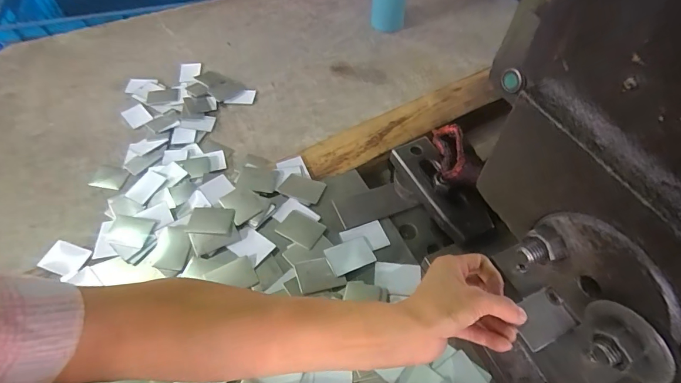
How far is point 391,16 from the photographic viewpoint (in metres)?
0.738

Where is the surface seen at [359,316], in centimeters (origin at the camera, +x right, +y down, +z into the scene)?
(1.3, 8.6, 26.6)

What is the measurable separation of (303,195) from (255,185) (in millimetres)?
61

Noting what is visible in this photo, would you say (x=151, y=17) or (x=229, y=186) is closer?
(x=229, y=186)

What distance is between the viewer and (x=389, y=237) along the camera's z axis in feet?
1.441

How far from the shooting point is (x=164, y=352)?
24.2 centimetres

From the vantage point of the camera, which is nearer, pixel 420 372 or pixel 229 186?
pixel 420 372

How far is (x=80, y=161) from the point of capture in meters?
0.570

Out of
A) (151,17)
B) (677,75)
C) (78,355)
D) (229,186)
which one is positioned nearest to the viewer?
(677,75)

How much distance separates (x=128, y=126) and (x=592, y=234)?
0.637 m

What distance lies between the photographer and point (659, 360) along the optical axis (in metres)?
0.162

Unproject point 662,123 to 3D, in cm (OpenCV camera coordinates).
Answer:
(11.7, -2.5, 14.0)

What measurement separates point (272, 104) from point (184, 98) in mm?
147

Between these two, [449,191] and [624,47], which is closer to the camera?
[624,47]

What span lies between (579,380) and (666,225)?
0.198m

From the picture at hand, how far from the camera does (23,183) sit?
54.6cm

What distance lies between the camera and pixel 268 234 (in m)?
0.435

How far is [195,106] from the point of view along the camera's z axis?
0.633 metres

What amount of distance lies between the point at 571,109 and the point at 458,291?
6.27 inches

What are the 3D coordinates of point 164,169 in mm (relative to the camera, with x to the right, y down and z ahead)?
(-244, -30, 537)

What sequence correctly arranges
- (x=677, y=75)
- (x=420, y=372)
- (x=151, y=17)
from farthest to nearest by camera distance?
1. (x=151, y=17)
2. (x=420, y=372)
3. (x=677, y=75)

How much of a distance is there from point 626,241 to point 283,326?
19.8 centimetres

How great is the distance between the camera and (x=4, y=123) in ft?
2.019
